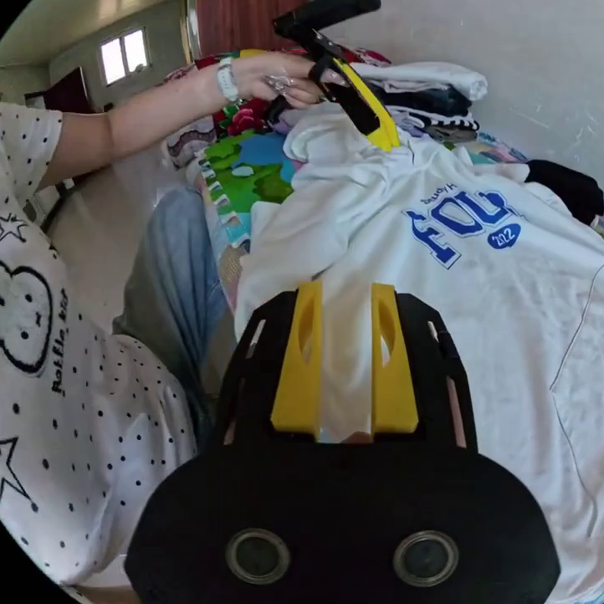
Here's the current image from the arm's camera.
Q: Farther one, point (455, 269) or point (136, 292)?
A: Point (136, 292) is more distant.
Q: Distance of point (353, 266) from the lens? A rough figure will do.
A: 244 millimetres from the camera.
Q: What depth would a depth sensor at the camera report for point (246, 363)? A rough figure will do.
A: Point (246, 363) sits about 79 millimetres away.
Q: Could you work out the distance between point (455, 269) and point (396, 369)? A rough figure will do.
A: approx 218 millimetres
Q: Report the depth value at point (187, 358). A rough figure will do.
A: The camera is 455 millimetres from point (187, 358).
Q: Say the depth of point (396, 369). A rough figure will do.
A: That's 71 millimetres.
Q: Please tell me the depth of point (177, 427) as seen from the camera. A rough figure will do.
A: Somewhere near 291 millimetres.
